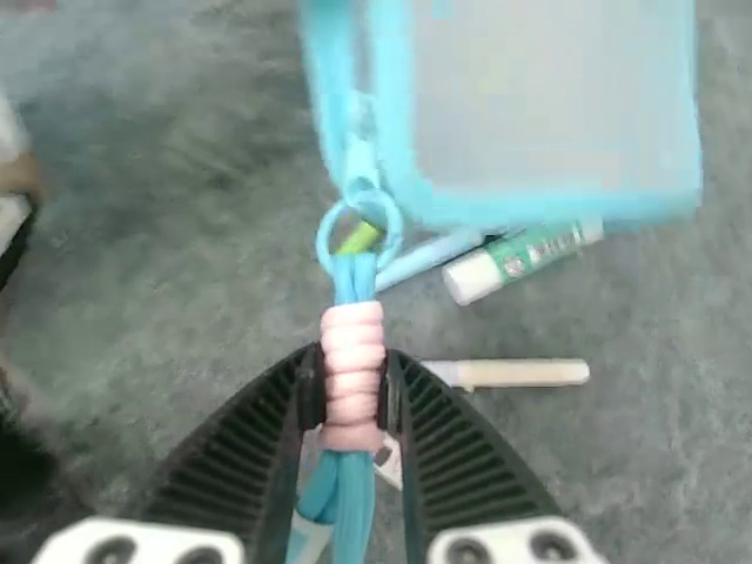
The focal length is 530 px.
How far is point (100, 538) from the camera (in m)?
0.071
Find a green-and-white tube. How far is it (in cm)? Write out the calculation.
Location: (529, 260)
Endpoints: (515, 236), (533, 272)
Span in pixels = sqrt((533 - 515)**2 + (272 - 236)**2) = 40 px
Actual span ~ 1.9 cm
Depth = focal length * actual span / span in pixels = 530 * 1.9 / 40 = 25.2 cm
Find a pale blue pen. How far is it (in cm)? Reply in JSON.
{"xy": [429, 252], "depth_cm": 25.8}
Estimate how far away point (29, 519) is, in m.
0.228
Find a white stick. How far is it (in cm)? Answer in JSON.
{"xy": [505, 374], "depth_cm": 26.6}
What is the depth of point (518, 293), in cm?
27.1
